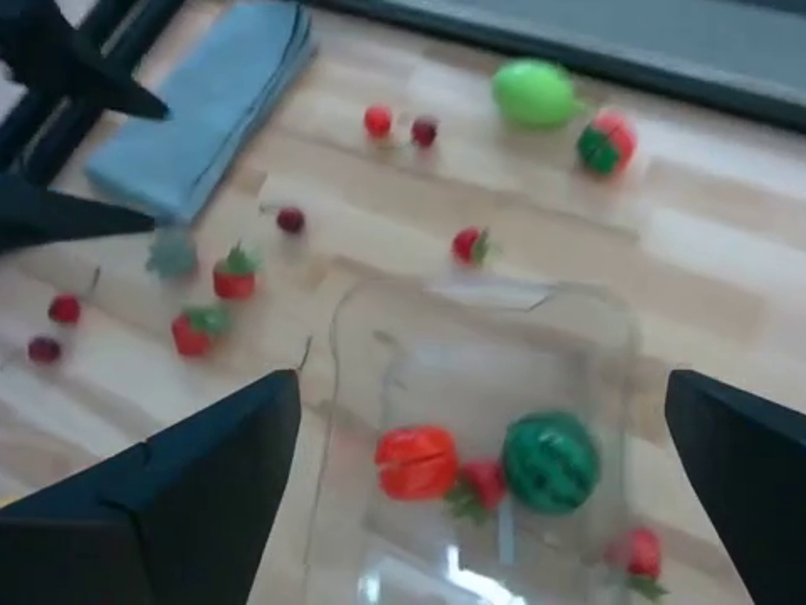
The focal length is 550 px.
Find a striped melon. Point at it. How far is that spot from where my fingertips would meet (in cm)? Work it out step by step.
Where the fingertips would meet: at (500, 393), depth ≈ 10.9 cm
Striped melon: at (551, 457), depth ≈ 31.8 cm
Ahead = object depth - fingertip depth = 31.8 - 10.9 = 20.9 cm
Right of the fingertips ≈ 5.0 cm
Down from the fingertips ≈ 7.3 cm
Distance = √(ahead² + right² + down²) = √(20.9² + 5.0² + 7.3²) = 22.7 cm
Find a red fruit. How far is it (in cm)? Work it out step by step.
Pixel: (415, 459)
Opposite edges: (376, 462), (457, 462)
Size in pixels = 457 - 376 = 81 px
True size ≈ 5.0 cm
Depth = focal length × true size / size in pixels = 550 × 5.0 / 81 = 34.0 cm
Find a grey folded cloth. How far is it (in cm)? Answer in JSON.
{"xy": [207, 126], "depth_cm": 49.9}
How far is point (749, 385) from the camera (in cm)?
37.4
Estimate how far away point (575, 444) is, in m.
0.323
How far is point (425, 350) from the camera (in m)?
0.413
